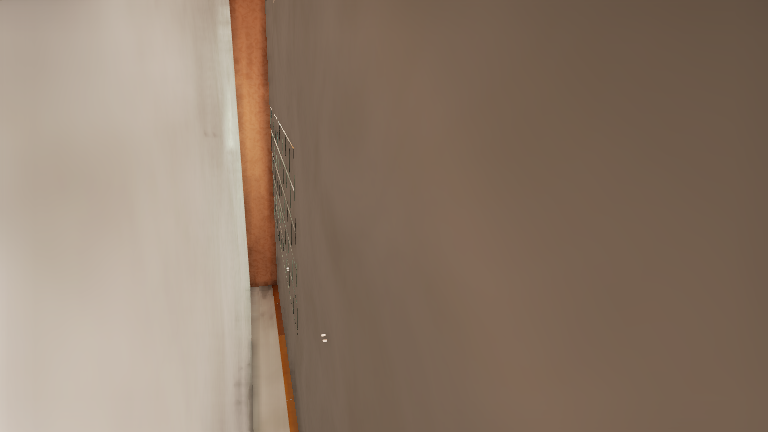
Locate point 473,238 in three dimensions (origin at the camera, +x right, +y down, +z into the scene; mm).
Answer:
(58, 15, 245)

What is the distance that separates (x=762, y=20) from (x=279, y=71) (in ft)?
5.46

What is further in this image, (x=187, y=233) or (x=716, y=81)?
(x=187, y=233)

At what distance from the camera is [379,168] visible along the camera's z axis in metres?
0.42

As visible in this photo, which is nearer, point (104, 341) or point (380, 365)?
point (104, 341)

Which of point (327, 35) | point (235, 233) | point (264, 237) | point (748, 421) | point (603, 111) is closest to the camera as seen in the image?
point (748, 421)

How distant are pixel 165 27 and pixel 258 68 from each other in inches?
88.21

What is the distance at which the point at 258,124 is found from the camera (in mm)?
2486

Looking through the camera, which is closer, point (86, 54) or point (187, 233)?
point (86, 54)

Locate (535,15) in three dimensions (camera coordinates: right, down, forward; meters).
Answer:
(0.073, -0.097, 0.182)

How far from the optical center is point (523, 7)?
0.620 ft

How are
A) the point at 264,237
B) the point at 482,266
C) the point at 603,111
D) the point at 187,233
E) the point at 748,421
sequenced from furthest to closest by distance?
the point at 264,237, the point at 187,233, the point at 482,266, the point at 603,111, the point at 748,421

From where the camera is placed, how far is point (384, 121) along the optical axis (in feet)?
1.29

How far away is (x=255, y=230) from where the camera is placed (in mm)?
2736

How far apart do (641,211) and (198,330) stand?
1.408ft

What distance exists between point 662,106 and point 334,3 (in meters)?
0.55

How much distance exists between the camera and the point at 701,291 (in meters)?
0.12

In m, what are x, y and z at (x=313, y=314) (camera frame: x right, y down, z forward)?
(-0.190, 0.266, 1.019)

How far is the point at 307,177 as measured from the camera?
968 mm

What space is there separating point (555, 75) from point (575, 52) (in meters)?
0.01

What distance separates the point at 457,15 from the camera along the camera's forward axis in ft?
0.81

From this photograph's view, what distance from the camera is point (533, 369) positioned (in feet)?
0.65

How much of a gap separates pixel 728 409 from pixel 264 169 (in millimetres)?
2682
